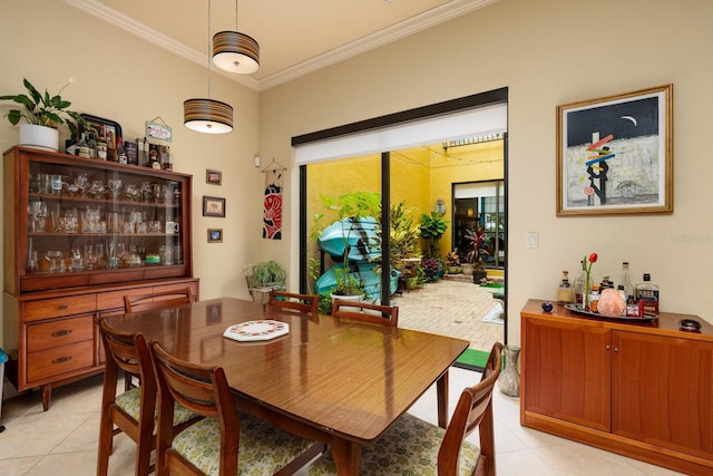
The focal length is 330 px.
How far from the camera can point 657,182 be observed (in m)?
2.19

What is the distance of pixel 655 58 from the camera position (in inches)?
87.1

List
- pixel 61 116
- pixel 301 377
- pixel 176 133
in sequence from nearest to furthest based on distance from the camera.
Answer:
pixel 301 377
pixel 61 116
pixel 176 133

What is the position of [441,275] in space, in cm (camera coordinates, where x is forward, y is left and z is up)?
(672, -171, -76)

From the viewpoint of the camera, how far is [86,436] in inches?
82.4

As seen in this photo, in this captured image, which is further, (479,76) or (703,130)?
(479,76)

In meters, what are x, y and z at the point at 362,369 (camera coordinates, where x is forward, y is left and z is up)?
(1.29, -0.02, -0.51)

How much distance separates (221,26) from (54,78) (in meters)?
1.47

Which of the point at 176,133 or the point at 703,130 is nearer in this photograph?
the point at 703,130

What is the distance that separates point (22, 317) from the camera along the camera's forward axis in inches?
89.7

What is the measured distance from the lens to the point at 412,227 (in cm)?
529

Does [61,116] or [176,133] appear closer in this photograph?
[61,116]

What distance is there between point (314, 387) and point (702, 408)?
2053 millimetres

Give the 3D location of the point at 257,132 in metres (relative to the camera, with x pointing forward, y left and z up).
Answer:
(4.50, 1.33, 1.42)

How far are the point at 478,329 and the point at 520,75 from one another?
279 centimetres

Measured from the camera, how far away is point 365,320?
2.03 metres

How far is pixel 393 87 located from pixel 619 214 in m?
2.24

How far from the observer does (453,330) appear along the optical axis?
4039 millimetres

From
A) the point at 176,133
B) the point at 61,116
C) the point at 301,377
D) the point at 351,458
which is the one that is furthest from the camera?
the point at 176,133

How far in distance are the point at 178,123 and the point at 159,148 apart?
445 millimetres

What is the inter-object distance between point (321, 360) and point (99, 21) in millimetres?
3695

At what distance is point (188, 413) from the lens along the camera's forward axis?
5.03 feet

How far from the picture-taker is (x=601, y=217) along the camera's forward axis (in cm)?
238
